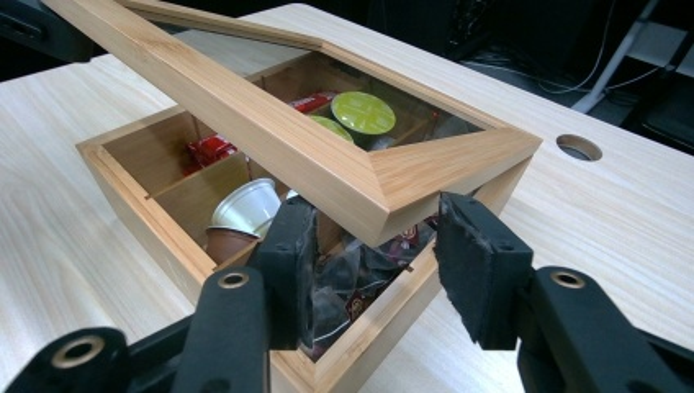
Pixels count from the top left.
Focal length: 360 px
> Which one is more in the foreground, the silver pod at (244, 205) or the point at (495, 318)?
point at (495, 318)
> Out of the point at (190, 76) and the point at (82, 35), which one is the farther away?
point at (82, 35)
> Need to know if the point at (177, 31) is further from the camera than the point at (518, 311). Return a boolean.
true
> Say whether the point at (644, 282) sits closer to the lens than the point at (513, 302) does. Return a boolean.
false
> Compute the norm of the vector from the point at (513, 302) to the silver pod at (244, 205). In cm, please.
19.5
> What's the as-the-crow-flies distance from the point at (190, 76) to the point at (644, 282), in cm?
34.9
